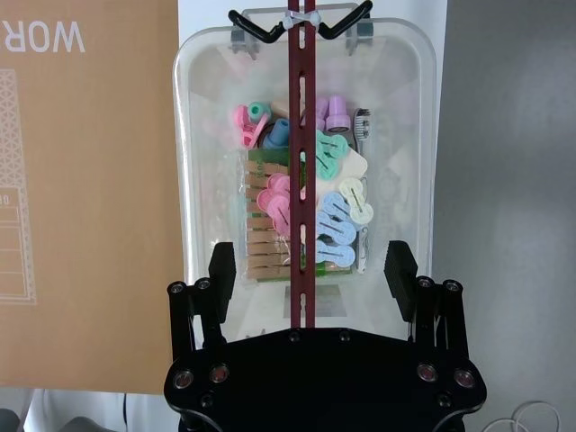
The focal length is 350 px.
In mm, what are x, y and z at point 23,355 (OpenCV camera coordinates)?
(-390, 206, 520)

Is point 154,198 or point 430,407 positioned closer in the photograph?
point 430,407

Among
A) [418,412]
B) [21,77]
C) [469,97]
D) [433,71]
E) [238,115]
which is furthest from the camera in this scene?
[469,97]

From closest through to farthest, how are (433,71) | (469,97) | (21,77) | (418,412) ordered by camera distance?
1. (418,412)
2. (433,71)
3. (21,77)
4. (469,97)

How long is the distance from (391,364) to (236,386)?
4.9 centimetres

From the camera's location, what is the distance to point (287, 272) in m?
0.40

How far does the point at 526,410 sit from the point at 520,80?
0.95m

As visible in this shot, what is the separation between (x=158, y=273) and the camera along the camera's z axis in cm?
49.0

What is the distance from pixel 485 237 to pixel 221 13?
35.55 inches

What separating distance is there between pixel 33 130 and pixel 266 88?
32.6cm

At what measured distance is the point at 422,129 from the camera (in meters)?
0.26

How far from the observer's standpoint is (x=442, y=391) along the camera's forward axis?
103 mm

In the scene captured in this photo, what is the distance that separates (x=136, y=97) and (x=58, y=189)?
168 millimetres

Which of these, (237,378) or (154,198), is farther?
(154,198)

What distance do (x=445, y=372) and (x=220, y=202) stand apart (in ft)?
1.02

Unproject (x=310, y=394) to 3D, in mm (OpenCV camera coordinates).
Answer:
(7, 52, 103)

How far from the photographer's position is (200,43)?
262mm

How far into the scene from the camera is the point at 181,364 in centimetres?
11.3

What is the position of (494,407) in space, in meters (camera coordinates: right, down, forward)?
(0.626, 0.573, 1.050)

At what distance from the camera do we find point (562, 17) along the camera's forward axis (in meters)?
0.88

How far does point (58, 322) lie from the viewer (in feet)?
1.67

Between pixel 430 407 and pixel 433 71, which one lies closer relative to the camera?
pixel 430 407

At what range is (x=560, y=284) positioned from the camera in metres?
0.98
